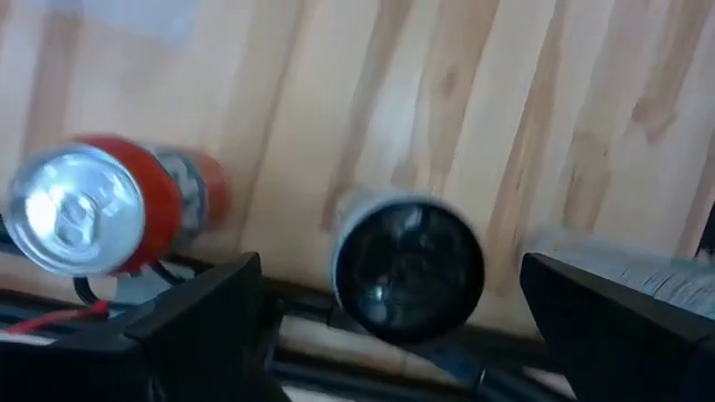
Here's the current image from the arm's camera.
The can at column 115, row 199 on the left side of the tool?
Yes.
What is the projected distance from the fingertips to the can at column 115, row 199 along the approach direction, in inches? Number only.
1.7
